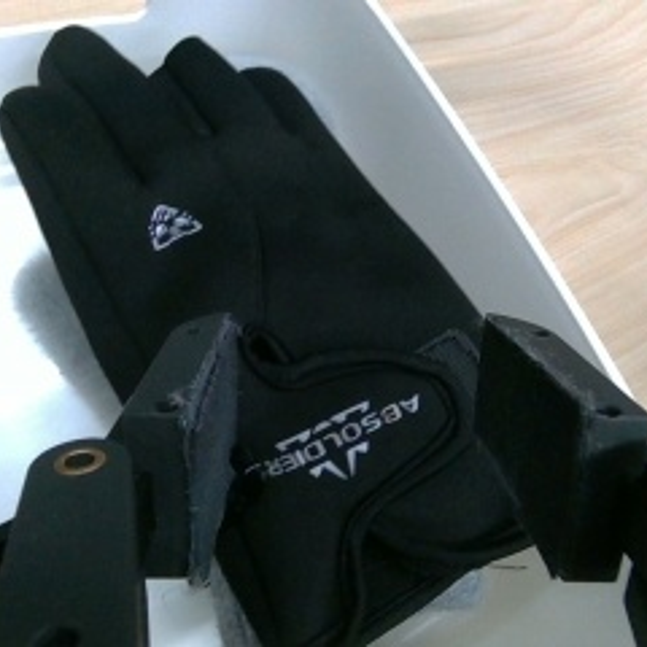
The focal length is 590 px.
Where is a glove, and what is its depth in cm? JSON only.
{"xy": [208, 208], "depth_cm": 17.0}
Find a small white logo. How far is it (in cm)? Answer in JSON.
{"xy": [173, 222], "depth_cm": 16.7}
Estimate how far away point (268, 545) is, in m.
0.130
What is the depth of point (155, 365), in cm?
8.4
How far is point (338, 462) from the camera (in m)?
0.141
